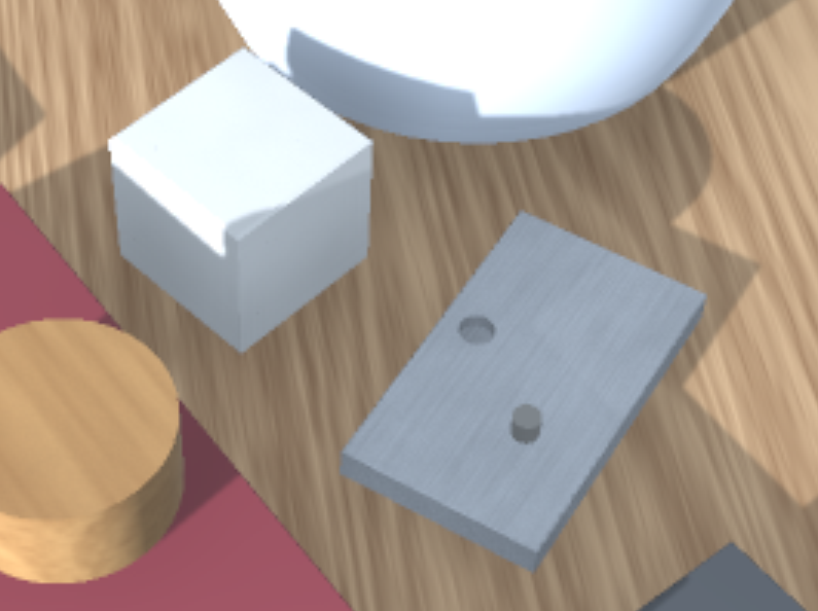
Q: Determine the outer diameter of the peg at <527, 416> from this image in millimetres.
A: 7 millimetres.
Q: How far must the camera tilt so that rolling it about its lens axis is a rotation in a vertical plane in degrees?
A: 51 deg.
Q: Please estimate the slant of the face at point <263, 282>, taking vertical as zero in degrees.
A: 0 deg.
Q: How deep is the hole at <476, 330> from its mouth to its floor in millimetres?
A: 4 millimetres.
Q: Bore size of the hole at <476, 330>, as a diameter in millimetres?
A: 9 millimetres.
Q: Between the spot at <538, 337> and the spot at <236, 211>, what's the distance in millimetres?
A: 84 millimetres.
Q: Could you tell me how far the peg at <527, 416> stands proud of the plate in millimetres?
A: 6 millimetres.
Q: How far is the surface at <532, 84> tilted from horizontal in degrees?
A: 79 deg.
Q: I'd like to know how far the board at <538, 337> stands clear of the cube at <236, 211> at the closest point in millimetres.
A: 29 millimetres.
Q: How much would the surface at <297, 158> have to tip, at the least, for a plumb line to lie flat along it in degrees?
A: 90 deg.
